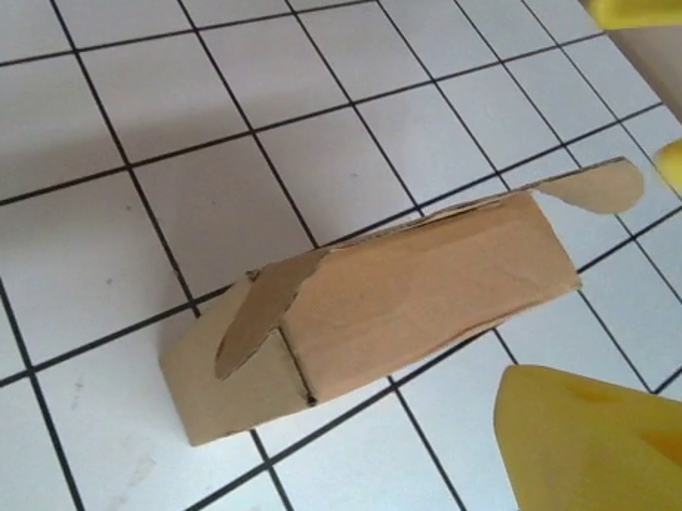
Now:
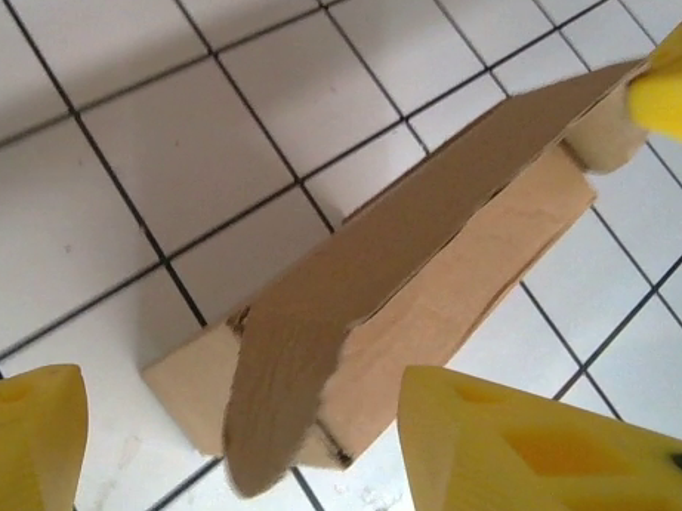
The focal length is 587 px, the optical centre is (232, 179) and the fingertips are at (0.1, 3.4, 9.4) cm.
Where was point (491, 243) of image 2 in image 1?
[470, 284]
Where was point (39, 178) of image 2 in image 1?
[92, 217]
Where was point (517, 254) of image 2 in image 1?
[495, 303]
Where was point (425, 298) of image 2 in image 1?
[406, 306]
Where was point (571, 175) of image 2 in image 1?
[553, 252]
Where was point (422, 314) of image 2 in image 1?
[402, 318]
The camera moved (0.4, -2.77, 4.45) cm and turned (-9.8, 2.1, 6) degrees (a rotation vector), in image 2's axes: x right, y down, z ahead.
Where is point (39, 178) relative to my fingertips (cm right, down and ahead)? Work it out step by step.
Same point in image 1: (92, 217)
Lens distortion: small
Corrected for the turn = (92, 217) rotated by (9.8, -2.1, -6) degrees = (68, 132)
Shift in y = 132 - 178 = -46 px
Pixels from centre = 132 - 179 = -47 px
Depth = (focal length * move down - pixels from centre * move ahead) / shift = (587 * (-2.77) - (-47) * 4.45) / (-46) = (-1625.99 - (-209.15)) / (-46) = -1416.84 / (-46) = 30.8 cm
Right of the camera = (x - centre x) * depth / focal length = (39 - 232) * 30.8 / 587 = -10.1 cm
Down from the camera = (y - centre y) * depth / focal length = (178 - 179) * 30.8 / 587 = -0.1 cm
Offset = (right, down, depth) - fingertips = (-10.1, -0.1, 30.8) - (0.1, 3.4, 9.4) = (-10.2, -3.5, 21.4) cm
Between the fingers? no
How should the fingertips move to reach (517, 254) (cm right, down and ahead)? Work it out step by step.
Same point in image 1: (495, 303)
Lens distortion: small
Corrected for the turn = (495, 303) rotated by (9.8, -2.1, -6) degrees = (471, 174)
Shift in y = 174 - 254 = -80 px
Pixels from centre = 174 - 179 = -5 px
Depth = (focal length * move down - pixels from centre * move ahead) / shift = (587 * (-2.77) - (-5) * 4.45) / (-80) = (-1625.99 - (-22.25)) / (-80) = -1603.74 / (-80) = 20.0 cm
Right of the camera = (x - centre x) * depth / focal length = (517 - 232) * 20.0 / 587 = 9.7 cm
Down from the camera = (y - centre y) * depth / focal length = (254 - 179) * 20.0 / 587 = 2.6 cm
Offset = (right, down, depth) - fingertips = (9.7, 2.6, 20.0) - (0.1, 3.4, 9.4) = (9.6, -0.8, 10.6) cm
Between the fingers? no
